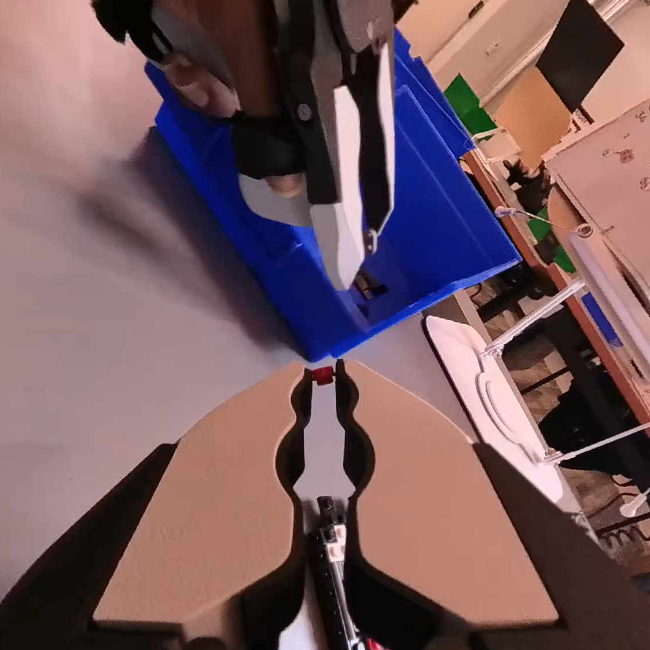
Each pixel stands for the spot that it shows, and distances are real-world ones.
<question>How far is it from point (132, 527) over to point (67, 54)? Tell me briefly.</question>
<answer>Just about 12.3 in.</answer>
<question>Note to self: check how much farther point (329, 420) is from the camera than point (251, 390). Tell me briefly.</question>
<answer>Roughly 6.4 in.</answer>
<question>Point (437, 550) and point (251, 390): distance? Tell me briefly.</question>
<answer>roughly 2.3 in</answer>
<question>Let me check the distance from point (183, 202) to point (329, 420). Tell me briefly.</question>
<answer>Best guess: 6.2 in.</answer>
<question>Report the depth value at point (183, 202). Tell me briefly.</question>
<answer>Depth: 11.7 in.</answer>
